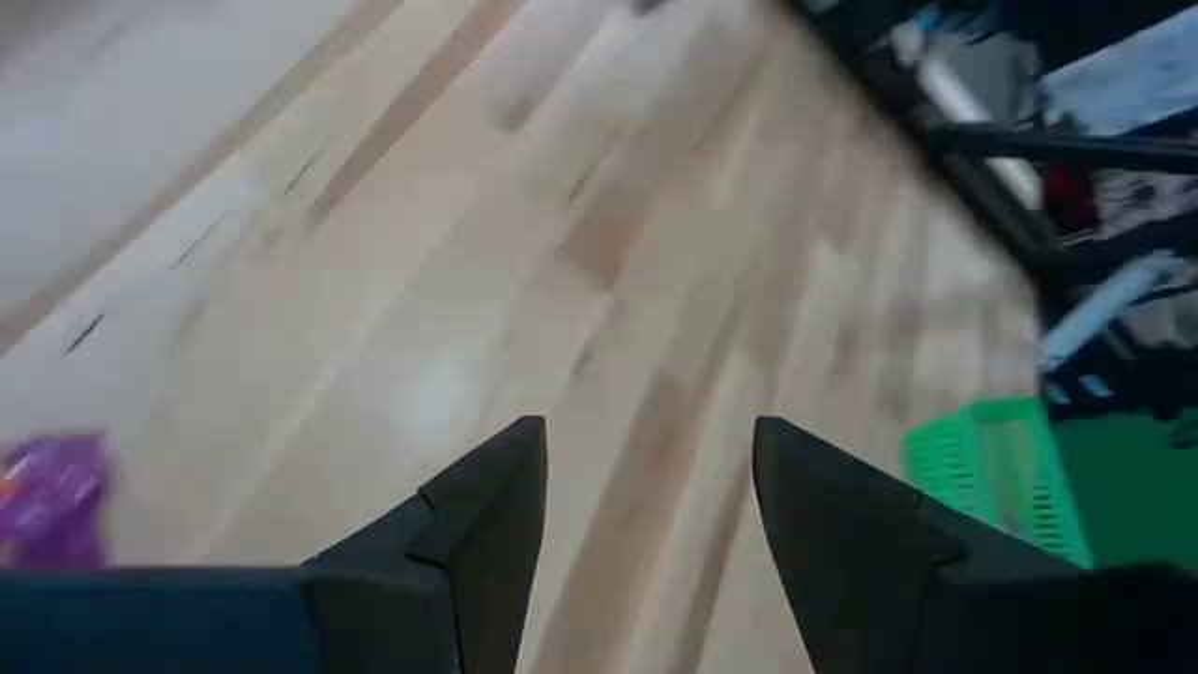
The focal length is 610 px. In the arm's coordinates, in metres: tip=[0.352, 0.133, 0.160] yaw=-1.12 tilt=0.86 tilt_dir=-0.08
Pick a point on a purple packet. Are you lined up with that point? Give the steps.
Purple packet: pixel (57, 467)
Going straight down, the gripper lands at: (415, 520)
Gap right in the image ≈ -0.118 m
Gap up in the image ≈ 0.011 m
Image right, in the arm's axes = (cos(yaw), sin(yaw)) = (cos(-1.12), sin(-1.12)) = (0.436, -0.900)
Image up, in the arm's axes = (-sin(yaw), cos(yaw)) = (0.900, 0.436)
Move = gap right × image right + gap up × image up = -0.118 × (0.436, -0.900) + 0.011 × (0.900, 0.436) = (-0.042, 0.111) m
Target = tip + move = (0.352, 0.133) + (-0.042, 0.111) = (0.310, 0.244) m
Length of the move = √((-0.042)² + 0.111²) = 0.119 m
Lined up (within 0.02 m)? 0.119 ≥ 0.02, so no
